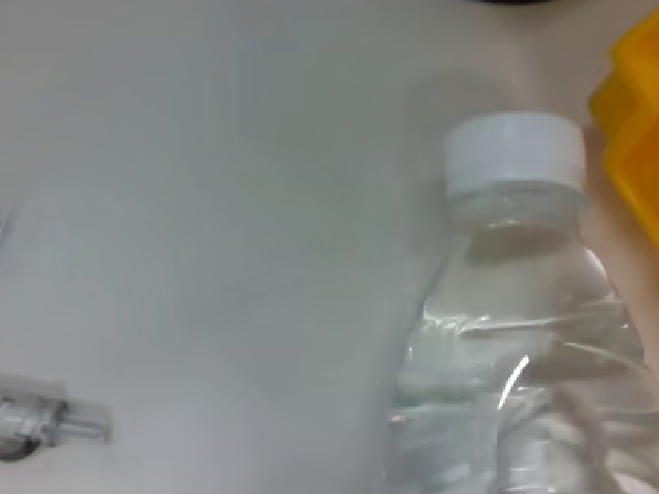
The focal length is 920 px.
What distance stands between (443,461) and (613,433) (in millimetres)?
35

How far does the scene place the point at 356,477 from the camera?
0.738 ft

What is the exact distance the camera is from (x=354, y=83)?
0.25 m

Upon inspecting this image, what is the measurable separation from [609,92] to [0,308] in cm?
15.3

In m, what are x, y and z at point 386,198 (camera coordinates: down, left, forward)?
(-0.013, -0.015, 0.243)

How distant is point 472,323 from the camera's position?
7.93 inches

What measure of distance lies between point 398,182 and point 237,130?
0.148 ft

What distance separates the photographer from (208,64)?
9.76 inches

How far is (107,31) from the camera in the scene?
24.8cm

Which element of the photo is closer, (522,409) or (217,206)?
(522,409)

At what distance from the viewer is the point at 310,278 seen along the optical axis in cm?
23.6

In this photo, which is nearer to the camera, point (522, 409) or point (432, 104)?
point (522, 409)

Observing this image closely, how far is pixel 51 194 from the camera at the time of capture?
23.5 cm

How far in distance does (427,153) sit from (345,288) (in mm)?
44

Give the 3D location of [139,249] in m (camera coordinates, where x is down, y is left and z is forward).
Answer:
(0.001, 0.048, 0.234)

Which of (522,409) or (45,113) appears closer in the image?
(522,409)

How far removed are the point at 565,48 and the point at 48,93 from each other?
0.14 meters

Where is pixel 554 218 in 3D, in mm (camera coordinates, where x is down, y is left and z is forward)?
(-6, -50, 207)

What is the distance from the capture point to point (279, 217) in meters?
0.24

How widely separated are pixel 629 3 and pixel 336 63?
0.280ft

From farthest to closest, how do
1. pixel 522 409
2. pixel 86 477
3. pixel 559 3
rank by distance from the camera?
pixel 559 3 → pixel 86 477 → pixel 522 409

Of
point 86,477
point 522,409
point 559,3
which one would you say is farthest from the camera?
point 559,3

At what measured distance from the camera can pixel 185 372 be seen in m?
0.23
